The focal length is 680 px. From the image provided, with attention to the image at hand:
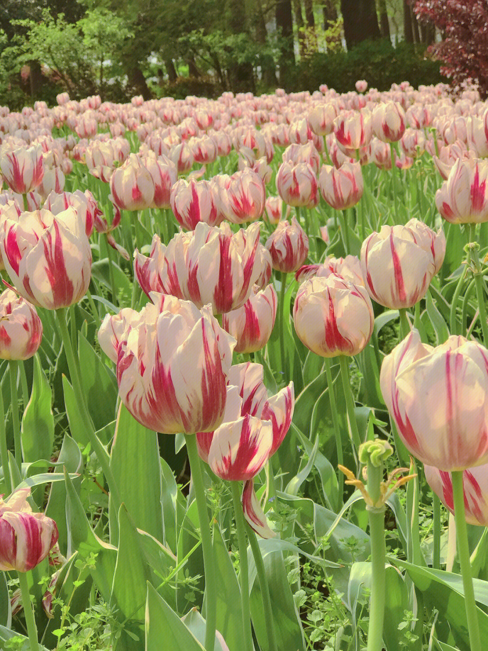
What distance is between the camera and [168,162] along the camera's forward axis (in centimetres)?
276

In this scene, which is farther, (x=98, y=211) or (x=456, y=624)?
(x=98, y=211)

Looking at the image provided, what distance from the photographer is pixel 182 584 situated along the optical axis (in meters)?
1.30

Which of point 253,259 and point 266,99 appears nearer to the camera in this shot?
point 253,259

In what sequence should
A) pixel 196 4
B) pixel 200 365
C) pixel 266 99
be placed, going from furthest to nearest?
pixel 196 4
pixel 266 99
pixel 200 365

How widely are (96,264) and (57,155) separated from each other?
1.13 meters

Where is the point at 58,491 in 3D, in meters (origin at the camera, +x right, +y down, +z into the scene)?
(-0.48, 0.43, 1.77)

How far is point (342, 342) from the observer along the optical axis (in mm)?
1335

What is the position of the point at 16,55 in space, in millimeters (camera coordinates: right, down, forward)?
(-8535, -10082, 25625)

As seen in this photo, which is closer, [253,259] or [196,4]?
[253,259]

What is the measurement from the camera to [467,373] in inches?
26.6

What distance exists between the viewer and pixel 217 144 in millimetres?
4570

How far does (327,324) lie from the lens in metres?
1.32

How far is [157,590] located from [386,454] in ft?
2.69

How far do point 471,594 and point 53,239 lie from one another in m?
0.92

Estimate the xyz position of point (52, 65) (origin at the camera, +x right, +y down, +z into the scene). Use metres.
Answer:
(-6.15, -8.33, 21.95)

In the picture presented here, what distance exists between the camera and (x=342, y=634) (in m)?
1.33

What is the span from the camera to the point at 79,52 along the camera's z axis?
71.7 feet

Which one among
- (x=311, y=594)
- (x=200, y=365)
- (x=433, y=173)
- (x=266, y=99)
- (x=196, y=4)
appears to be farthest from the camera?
(x=196, y=4)

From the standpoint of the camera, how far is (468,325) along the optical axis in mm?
3330

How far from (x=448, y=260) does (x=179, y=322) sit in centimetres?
275

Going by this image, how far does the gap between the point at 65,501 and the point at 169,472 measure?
280 mm

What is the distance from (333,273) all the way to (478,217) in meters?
1.02
